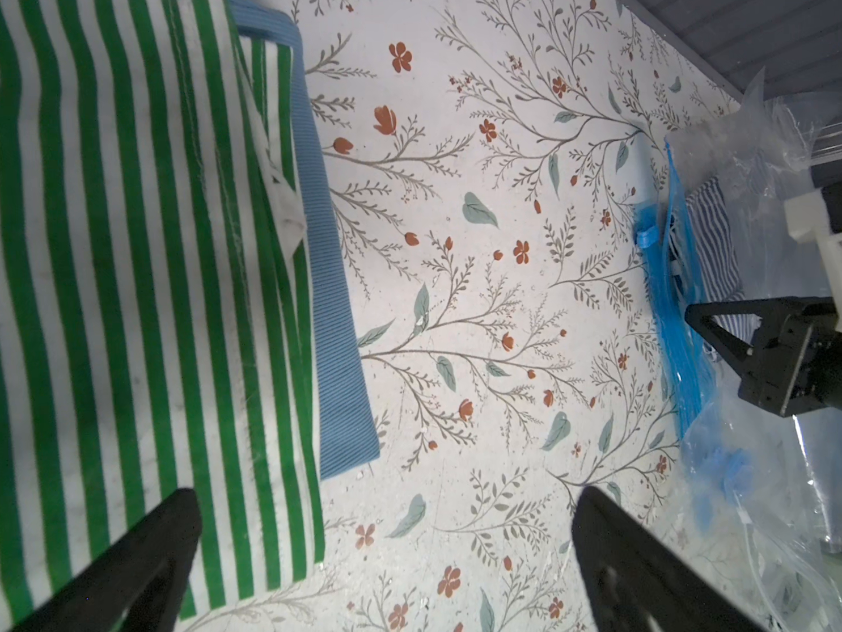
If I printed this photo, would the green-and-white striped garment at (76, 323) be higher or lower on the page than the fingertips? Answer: higher
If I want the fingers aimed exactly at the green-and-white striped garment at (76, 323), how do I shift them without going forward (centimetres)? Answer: 8.8 cm to the left, 3.1 cm up
